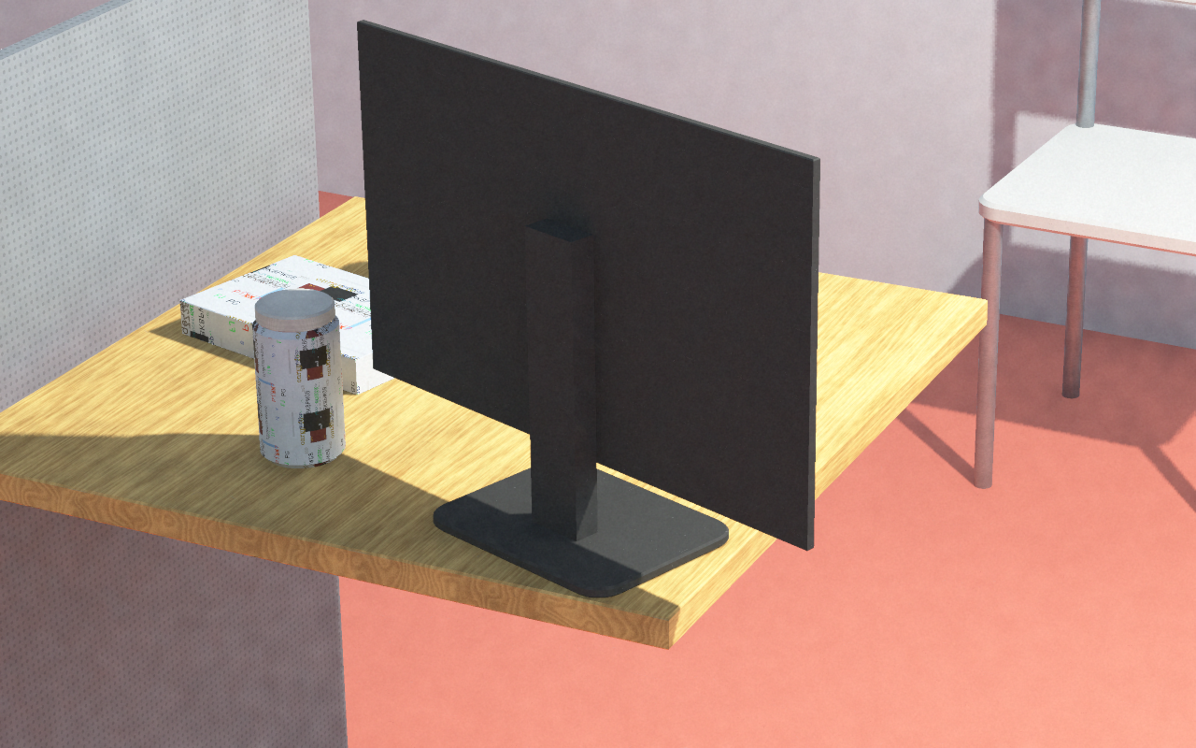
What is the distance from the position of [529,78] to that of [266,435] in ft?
1.492

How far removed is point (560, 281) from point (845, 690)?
1.655 meters

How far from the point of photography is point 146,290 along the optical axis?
10.228ft

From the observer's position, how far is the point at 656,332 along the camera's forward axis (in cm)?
243.1

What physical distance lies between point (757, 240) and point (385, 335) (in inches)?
19.59

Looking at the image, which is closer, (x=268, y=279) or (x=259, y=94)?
(x=268, y=279)

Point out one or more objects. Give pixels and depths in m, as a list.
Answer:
- jar (298, 378): 2.664 m

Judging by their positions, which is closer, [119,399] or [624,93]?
[119,399]

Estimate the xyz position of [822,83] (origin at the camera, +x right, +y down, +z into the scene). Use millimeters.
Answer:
(389, -503, 5207)

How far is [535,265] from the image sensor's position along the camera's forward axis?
8.119ft

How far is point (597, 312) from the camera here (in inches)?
97.51

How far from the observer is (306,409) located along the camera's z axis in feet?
8.784

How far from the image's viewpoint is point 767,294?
2325mm

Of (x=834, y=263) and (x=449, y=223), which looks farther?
(x=834, y=263)

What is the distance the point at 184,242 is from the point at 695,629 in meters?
1.244

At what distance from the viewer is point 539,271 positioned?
247.3 centimetres

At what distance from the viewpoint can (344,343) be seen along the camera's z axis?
2.876 metres

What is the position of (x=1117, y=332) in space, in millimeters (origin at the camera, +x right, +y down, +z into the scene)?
(883, -71, 5104)
